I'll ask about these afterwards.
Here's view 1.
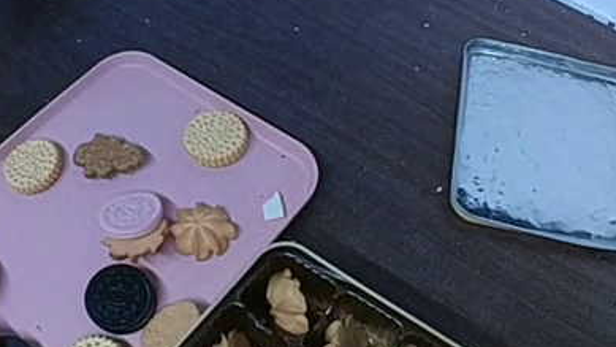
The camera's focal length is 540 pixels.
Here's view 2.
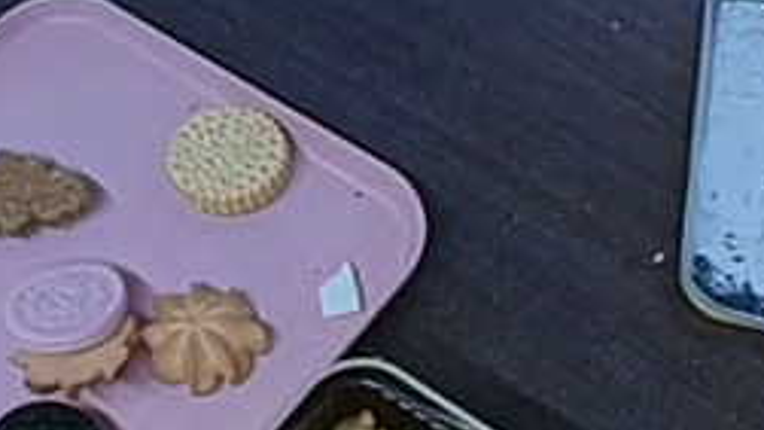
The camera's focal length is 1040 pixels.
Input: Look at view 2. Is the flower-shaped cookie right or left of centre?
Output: left
